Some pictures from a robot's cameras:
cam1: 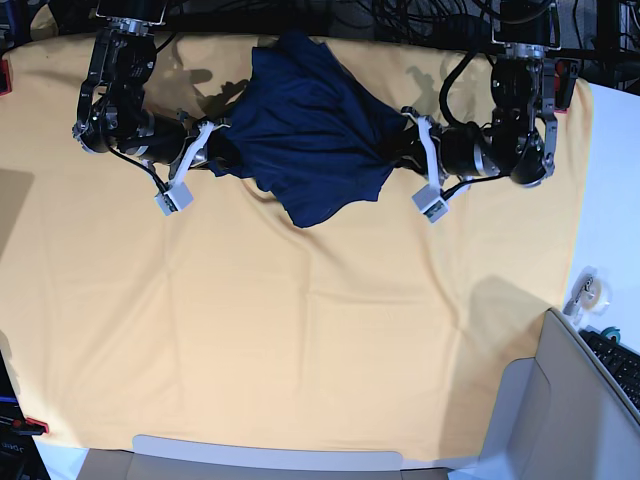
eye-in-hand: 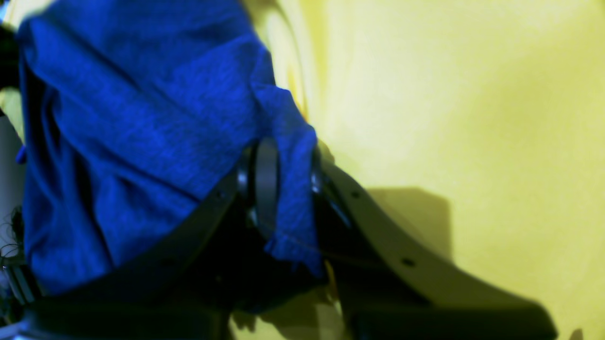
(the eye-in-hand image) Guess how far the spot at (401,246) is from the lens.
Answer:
Estimated at 63mm.
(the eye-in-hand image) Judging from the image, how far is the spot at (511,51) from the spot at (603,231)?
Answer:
I'd say 78mm.
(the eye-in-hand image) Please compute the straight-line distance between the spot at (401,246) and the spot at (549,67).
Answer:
103mm or so.
